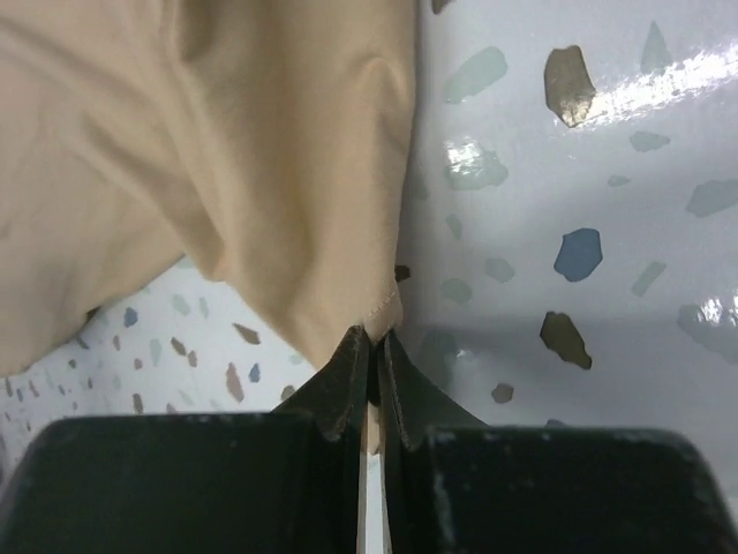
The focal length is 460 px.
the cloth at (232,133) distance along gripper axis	2.0 inches.
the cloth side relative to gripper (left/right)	Left.
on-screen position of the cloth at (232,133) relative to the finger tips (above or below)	Above.
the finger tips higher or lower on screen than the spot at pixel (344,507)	Higher.
